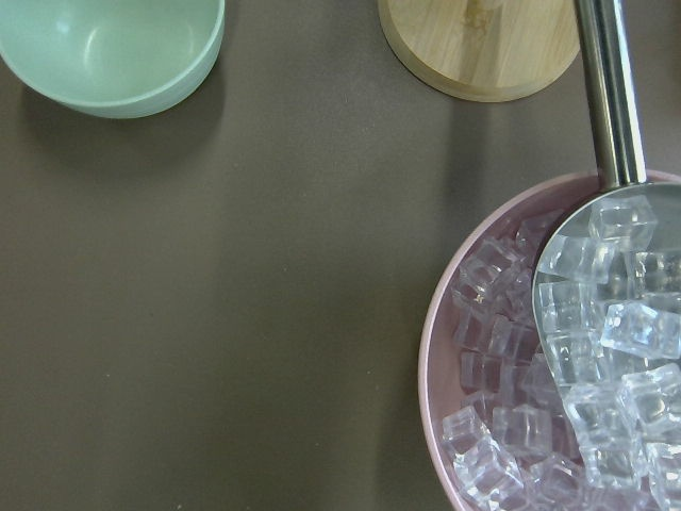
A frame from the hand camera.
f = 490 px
the surface at (270, 179) distance from viewpoint: 0.331 metres
the surface at (405, 230) distance from viewpoint: 0.328 metres
the surface at (653, 281) distance from viewpoint: 0.237 metres
the surface at (146, 198) distance from viewpoint: 0.326 metres
the surface at (14, 86) distance from viewpoint: 0.338 metres
the surface at (52, 262) distance from viewpoint: 0.316 metres
measured depth of the surface at (444, 409): 0.273 metres
true distance the surface at (270, 179) to the surface at (146, 198): 0.083 metres
